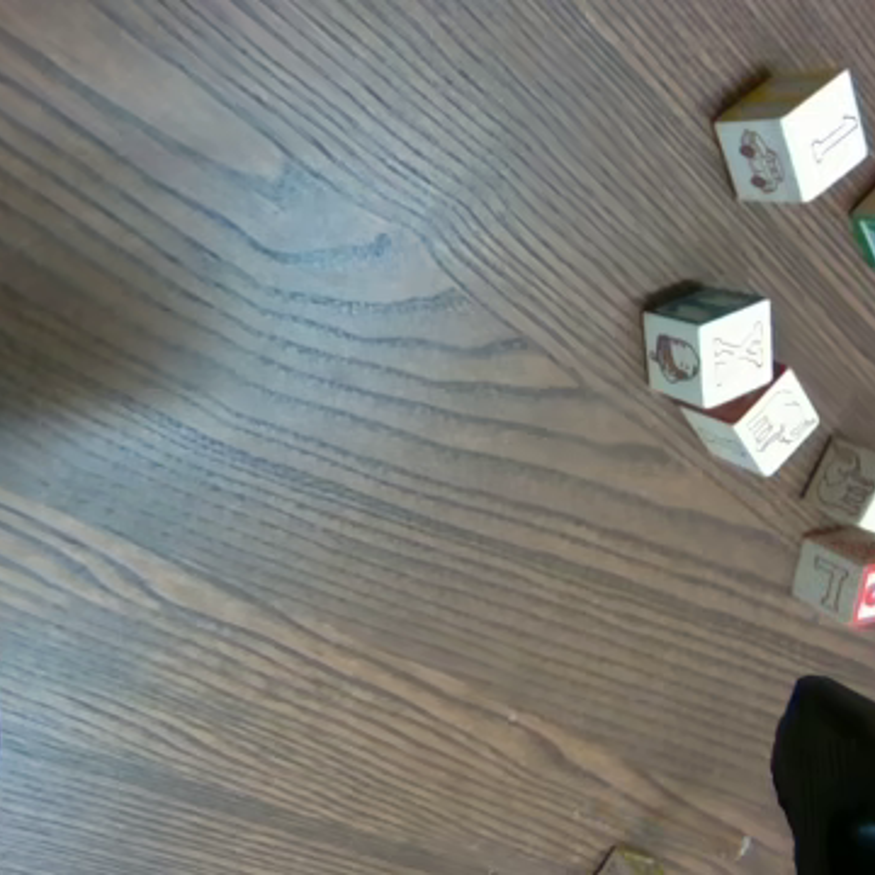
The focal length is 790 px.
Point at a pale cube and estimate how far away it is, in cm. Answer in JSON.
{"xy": [793, 130], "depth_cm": 24.2}
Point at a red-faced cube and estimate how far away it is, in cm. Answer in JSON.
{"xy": [856, 569], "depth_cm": 32.7}
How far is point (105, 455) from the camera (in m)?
0.231
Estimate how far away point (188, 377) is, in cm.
23.2
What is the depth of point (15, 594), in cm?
23.5
